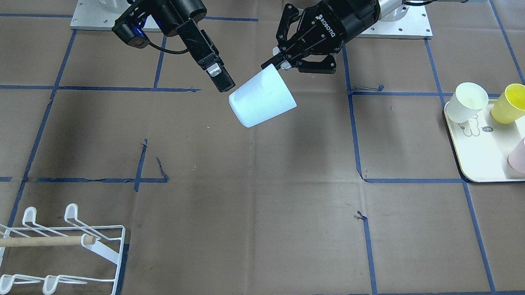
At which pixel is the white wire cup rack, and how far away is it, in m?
(76, 259), 0.750 m
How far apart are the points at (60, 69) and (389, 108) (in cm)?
83.9
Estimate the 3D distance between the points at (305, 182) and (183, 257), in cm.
29.5
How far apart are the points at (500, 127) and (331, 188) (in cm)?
45.6
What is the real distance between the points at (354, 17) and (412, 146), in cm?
45.9
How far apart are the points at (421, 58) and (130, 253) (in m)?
0.854
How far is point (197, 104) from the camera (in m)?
0.945
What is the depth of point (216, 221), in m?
0.803
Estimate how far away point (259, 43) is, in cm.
104.5
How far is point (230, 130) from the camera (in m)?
0.912
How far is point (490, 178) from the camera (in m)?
0.873
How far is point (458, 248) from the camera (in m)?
0.800
